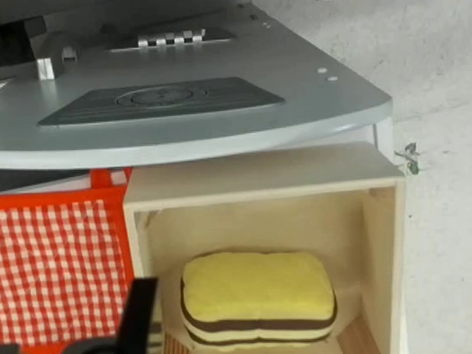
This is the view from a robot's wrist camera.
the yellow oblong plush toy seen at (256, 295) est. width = 2.0 inches
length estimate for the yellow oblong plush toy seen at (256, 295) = 3.3 inches
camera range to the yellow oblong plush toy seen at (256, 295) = 12.6 inches
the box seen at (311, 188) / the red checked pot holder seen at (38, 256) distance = 6.6 inches
